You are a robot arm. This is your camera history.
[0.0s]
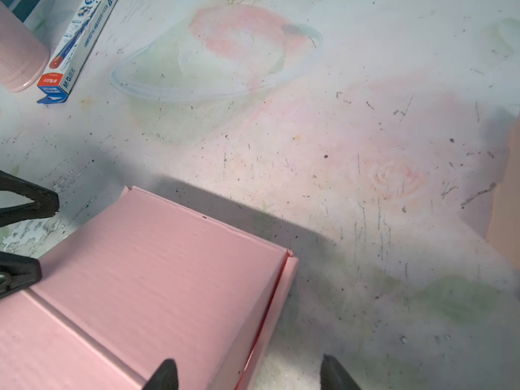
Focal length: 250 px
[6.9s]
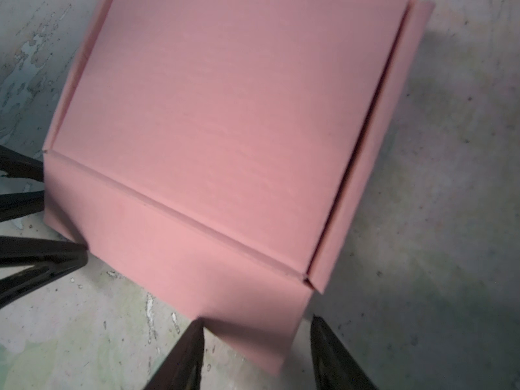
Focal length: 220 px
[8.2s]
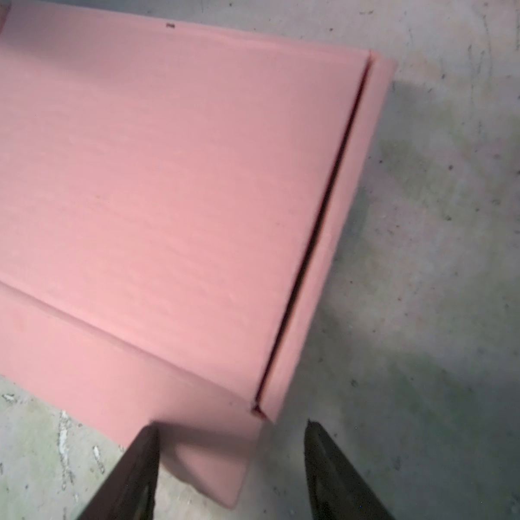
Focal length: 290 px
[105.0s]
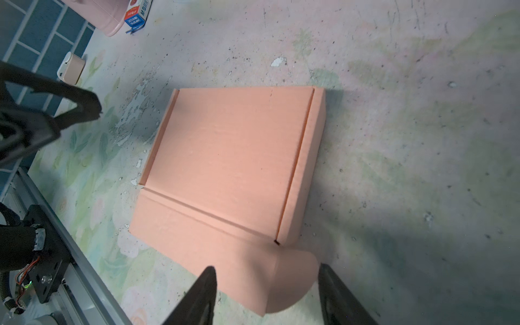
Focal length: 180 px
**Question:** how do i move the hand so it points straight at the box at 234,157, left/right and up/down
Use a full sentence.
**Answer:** The horizontal and vertical correction to target the box at 234,157 is 0.022 m left and 0.032 m up.

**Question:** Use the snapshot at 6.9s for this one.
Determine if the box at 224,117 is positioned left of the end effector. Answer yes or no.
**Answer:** Yes

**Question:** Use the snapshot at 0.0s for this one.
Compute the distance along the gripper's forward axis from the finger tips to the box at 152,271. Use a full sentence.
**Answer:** The box at 152,271 lies ahead of the gripper tips, along the gripper axis, by 0.066 m.

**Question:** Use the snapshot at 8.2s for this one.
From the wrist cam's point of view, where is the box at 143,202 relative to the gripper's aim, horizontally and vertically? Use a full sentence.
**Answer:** Lining up the fingers on the box at 143,202 means moving them 0.026 m left and 0.063 m up.

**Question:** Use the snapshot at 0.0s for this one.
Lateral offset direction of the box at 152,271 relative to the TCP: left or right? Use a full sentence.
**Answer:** To bring the tool in line with the box at 152,271, nudge it left.

